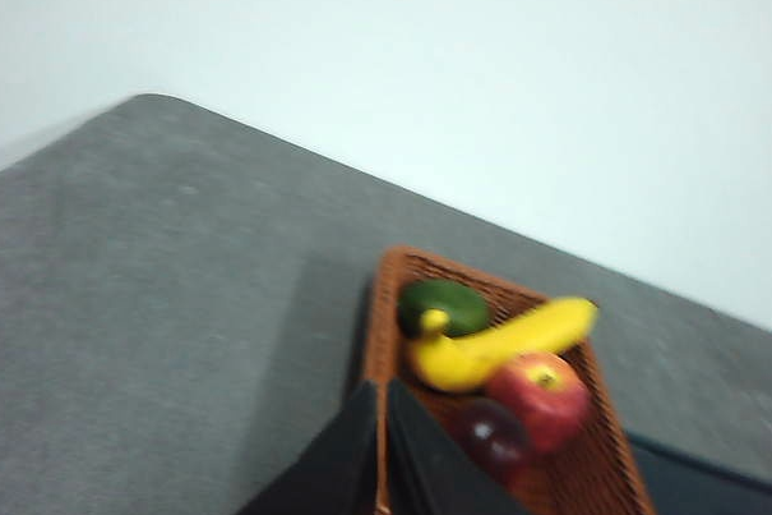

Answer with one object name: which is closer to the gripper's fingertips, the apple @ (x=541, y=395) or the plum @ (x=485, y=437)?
plum
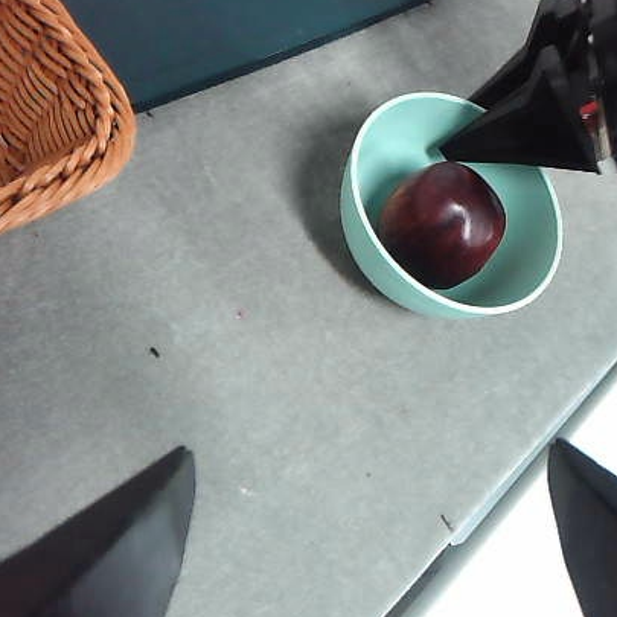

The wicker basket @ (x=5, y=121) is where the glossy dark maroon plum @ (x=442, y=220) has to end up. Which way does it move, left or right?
left
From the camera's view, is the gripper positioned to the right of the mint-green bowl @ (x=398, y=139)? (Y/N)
N.
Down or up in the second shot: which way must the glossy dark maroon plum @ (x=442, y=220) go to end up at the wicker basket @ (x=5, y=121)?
up
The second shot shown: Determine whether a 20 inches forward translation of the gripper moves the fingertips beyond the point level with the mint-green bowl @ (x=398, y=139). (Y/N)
Y.
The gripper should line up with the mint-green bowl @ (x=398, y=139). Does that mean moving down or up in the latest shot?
up
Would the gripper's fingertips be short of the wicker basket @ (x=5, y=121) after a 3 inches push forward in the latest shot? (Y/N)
Y.
